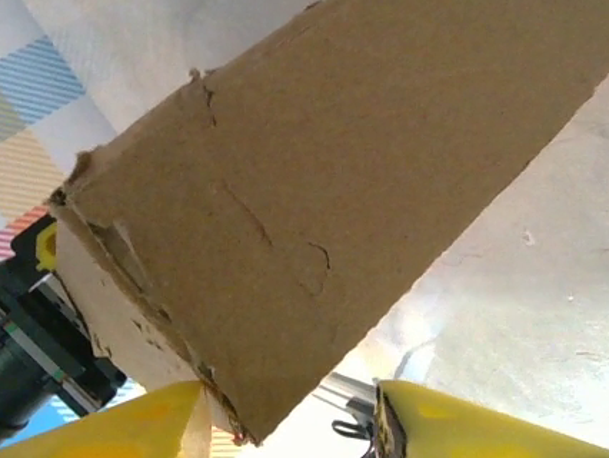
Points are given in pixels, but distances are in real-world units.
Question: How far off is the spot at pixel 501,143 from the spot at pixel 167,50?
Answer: roughly 36.2 centimetres

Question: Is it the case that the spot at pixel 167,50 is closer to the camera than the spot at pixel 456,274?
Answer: no

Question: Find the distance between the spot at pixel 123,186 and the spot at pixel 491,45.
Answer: roughly 7.3 centimetres

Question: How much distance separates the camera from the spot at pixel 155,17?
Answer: roughly 39.7 centimetres

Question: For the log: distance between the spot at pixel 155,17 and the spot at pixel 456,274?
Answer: roughly 27.5 centimetres

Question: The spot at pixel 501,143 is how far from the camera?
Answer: roughly 10.6 centimetres

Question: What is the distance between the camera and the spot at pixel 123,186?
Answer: roughly 7.6 centimetres

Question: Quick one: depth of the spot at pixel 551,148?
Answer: roughly 21.9 centimetres

